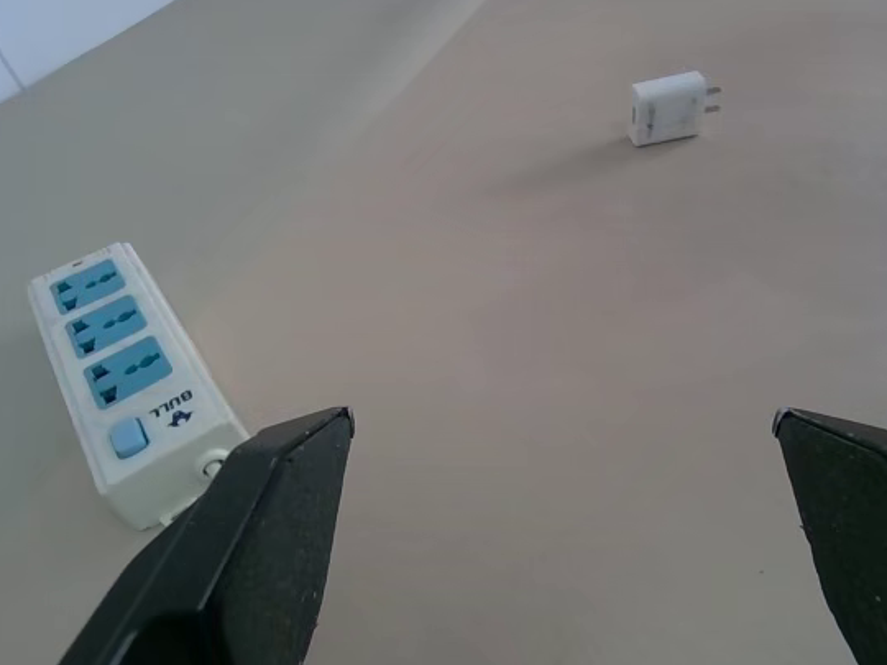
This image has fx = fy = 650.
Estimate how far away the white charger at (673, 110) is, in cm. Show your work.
Actual span ≈ 3.9 cm
Endpoints: (667, 77), (679, 138)
Span in pixels = √((679 - 667)² + (138 - 77)²) = 62 px
Distance = focal length × actual span / span in pixels = 650 × 3.9 / 62 = 40.9 cm
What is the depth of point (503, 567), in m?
0.250
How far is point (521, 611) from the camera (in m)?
0.238
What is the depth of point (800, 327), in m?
0.310
